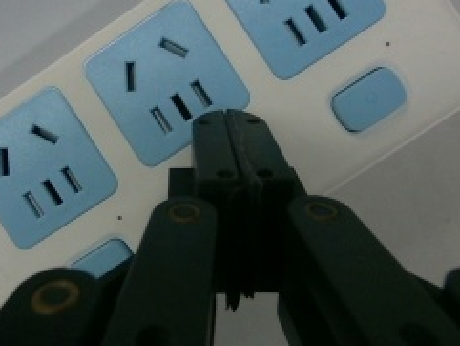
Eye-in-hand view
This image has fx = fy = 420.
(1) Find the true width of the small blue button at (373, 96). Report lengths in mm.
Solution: 11 mm
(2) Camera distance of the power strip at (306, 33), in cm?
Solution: 10.9 cm
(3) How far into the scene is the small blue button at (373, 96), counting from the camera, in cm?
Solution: 10.7 cm
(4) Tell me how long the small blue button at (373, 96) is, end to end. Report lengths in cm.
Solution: 1.8 cm
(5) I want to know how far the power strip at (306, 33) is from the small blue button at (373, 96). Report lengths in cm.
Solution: 2.4 cm
